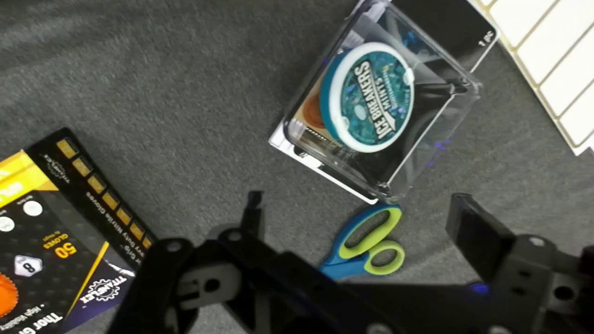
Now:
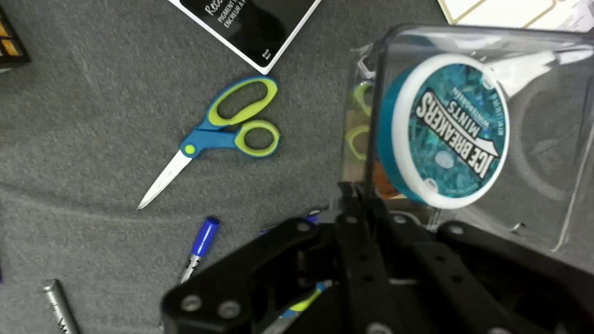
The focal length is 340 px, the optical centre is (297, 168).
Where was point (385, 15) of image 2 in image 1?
[491, 124]
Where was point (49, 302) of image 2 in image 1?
out of view
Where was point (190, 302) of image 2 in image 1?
on the gripper
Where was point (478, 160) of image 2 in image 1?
moved
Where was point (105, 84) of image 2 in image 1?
hidden
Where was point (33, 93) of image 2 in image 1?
hidden
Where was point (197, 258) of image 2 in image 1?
out of view
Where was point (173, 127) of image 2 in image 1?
hidden
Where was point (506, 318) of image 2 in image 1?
on the gripper
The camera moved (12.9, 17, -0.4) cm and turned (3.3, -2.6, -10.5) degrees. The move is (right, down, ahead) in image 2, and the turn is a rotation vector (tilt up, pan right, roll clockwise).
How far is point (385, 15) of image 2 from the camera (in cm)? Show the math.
In image 1: (491, 124)
Lens distortion: small
With the camera's turn undone = (491, 124) rotated by (-3.3, 2.6, 10.5) degrees = (514, 181)
Disparity in y = 181 − 15 = 166 px
Pixels from centre = 181 − 168 = 13 px
Depth = (focal length × move down − pixels from centre × move ahead) ÷ disparity = (340 × 17 − 13 × (-0.4)) ÷ 166 = (5780 − (-5.2)) ÷ 166 = 5785.2 ÷ 166 = 34.9 cm
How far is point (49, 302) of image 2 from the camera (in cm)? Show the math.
In image 1: out of view, so can't triangulate
Estimated depth ≈ 41.3 cm
